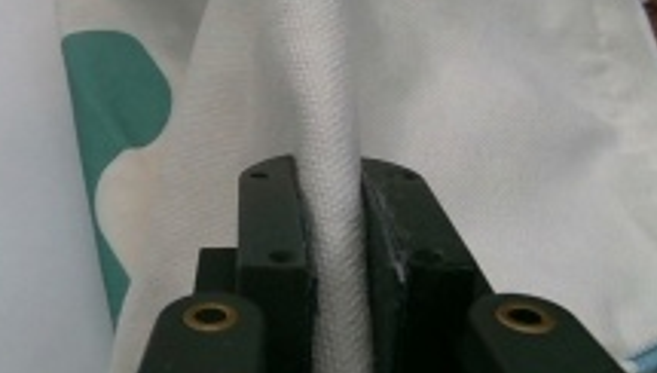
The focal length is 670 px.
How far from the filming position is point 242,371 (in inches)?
2.52

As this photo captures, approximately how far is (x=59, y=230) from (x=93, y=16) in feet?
0.263

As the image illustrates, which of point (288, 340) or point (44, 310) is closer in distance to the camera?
point (288, 340)

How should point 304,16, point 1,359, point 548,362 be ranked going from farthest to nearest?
1. point 1,359
2. point 304,16
3. point 548,362

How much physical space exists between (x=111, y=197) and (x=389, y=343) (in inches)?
5.61

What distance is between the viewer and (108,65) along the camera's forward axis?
0.749 feet

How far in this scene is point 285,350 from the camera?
0.079 m

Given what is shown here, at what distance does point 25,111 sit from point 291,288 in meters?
0.235

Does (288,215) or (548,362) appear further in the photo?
(288,215)

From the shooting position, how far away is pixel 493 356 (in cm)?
6.9

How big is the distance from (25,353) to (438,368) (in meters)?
0.157

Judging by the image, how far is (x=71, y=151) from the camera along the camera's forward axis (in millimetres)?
258

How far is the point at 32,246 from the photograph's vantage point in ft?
0.731

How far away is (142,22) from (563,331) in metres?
0.202

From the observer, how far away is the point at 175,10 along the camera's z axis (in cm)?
23.1

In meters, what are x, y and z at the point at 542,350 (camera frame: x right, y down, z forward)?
(0.022, 0.017, 0.070)

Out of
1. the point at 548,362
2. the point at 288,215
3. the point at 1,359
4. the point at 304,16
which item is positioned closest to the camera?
the point at 548,362

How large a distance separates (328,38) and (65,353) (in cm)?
13.5

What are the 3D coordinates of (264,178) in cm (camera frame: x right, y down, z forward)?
(-1.0, -0.1, 10.5)

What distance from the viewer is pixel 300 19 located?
0.396 feet

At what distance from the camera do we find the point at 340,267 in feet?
0.319

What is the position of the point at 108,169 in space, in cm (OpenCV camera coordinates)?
(-7.1, -0.5, 20.8)
